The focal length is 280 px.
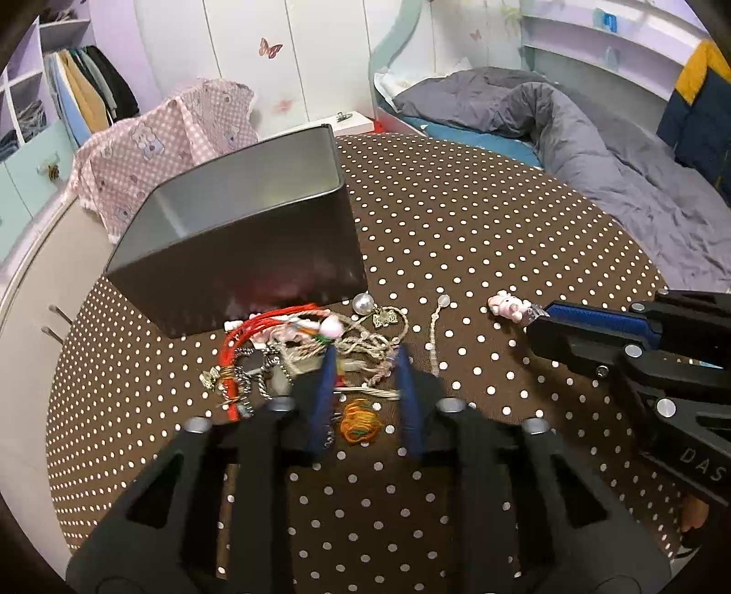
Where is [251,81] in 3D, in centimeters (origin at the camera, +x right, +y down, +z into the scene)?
(-58.1, -100.5, 106.3)

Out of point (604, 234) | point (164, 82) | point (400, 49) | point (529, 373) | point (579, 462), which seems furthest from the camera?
point (400, 49)

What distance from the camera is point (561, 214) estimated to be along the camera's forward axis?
17.8 centimetres

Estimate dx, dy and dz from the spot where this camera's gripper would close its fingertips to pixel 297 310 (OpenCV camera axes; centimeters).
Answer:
(-3.7, -2.1, 1.5)

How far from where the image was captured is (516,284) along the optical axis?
144mm

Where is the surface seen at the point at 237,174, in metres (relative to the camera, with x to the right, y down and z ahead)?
(-0.091, -0.075, 0.173)

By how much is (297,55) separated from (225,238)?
147.9cm

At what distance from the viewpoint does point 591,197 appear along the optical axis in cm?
47.3

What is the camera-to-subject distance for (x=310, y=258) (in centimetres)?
12.7

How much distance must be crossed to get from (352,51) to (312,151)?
1.442 meters

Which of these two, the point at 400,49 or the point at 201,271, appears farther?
the point at 400,49

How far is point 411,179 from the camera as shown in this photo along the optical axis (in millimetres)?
223

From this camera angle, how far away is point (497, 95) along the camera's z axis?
0.868 metres

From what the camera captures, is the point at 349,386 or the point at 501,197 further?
the point at 501,197

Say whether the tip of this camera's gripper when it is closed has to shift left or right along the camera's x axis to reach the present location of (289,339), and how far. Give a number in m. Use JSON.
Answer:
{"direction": "left", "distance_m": 0.038}

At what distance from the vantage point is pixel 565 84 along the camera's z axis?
3.512 ft

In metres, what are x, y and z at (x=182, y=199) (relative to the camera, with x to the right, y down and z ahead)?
(-0.139, -0.062, 0.173)

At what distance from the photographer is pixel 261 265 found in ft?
0.407

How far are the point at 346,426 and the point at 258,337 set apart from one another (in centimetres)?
6.7

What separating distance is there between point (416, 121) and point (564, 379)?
1.189 meters

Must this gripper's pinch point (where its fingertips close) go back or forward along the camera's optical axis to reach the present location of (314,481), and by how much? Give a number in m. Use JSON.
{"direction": "back", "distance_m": 0.036}

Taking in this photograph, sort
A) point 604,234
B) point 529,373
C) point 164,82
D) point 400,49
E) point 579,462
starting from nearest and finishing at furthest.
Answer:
point 579,462, point 529,373, point 604,234, point 164,82, point 400,49

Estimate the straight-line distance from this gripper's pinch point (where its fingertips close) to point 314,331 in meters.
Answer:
0.028

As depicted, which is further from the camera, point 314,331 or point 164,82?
point 164,82

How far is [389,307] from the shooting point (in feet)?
0.479

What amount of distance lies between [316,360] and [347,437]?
4.0cm

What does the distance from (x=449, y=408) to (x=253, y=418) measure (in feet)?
0.186
